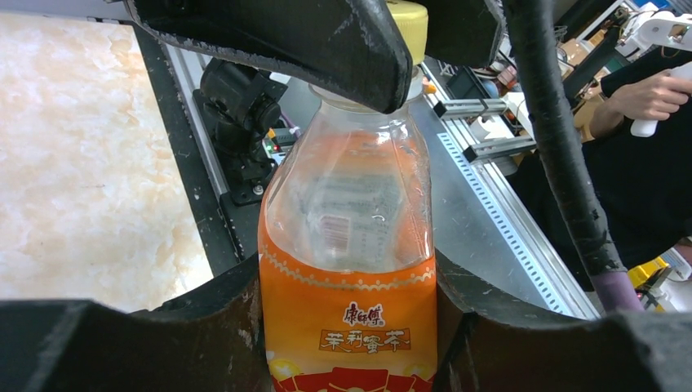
* **sensor-to-point at [279, 300] distance:** 4 inches
* **sensor-to-point at [375, 85] distance:** 3 inches
* **sensor-to-point at [436, 227] distance:** 24 inches
* **sensor-to-point at [426, 332] distance:** 4 inches
